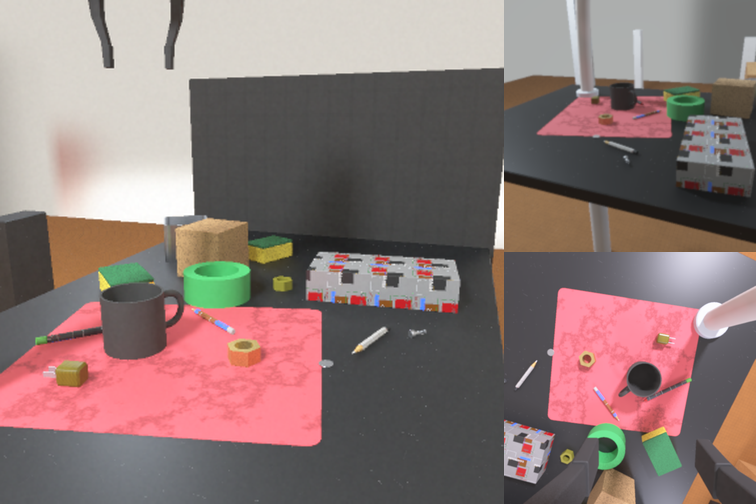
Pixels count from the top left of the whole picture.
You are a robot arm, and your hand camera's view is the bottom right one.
Please give distance of the pen located at column 668, row 389 from the coin located at column 550, row 352. Roughly is fine. Reply in plain English.
Taking depth into account, the pen located at column 668, row 389 and the coin located at column 550, row 352 are 34 cm apart.
Please report the distance between the lens and the sponge located at column 661, row 451. Roughly is fine. Reply in plain English.
Seen from the camera, the sponge located at column 661, row 451 lies at a depth of 45 cm.
please estimate depth for the nut located at column 582, row 360
Roughly is fine. Reply in plain English.
The camera is separated from the nut located at column 582, row 360 by 44 cm.
How far off is the pencil located at column 606, row 403 from whoever took this picture? Roughly is fine. Reply in plain English.
The distance between the lens and the pencil located at column 606, row 403 is 47 cm.
What's the as-the-crow-flies distance from the sponge located at column 661, row 451 to the mug located at column 642, row 380? Roughly is fine. Reply in plain English.
A string stretched from the sponge located at column 661, row 451 to the mug located at column 642, row 380 would measure 20 cm.
Tell me the distance from the camera to the spot at column 734, row 381. Roughly is fine. Reply in plain English.
Relative to the camera, the spot at column 734, row 381 sits at a depth of 47 cm.
Would you say the mug located at column 642, row 380 sits under 60 cm away from the camera? Answer yes or no.
Yes.
